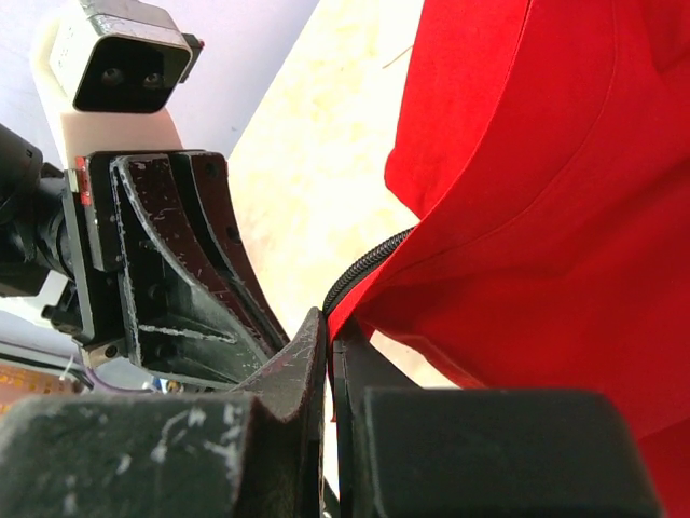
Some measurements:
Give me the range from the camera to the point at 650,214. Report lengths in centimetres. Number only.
16.9
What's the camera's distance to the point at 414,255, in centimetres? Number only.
13.8
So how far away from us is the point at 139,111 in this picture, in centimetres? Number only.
19.4
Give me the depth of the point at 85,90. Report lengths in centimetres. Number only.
17.0
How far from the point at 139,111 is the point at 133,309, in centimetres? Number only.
9.1
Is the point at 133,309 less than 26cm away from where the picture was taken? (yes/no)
Yes
